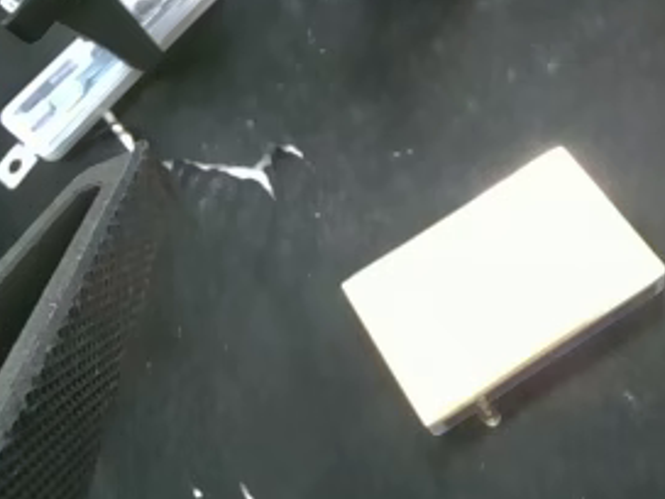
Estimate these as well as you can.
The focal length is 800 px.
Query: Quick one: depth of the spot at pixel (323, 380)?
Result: ~29.8 cm.
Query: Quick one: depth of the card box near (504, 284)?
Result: ~27.4 cm.
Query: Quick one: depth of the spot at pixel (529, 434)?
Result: ~26.8 cm.
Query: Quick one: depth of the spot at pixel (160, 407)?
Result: ~31.4 cm.
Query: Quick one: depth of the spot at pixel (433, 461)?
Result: ~27.4 cm.
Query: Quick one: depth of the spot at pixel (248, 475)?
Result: ~29.2 cm.
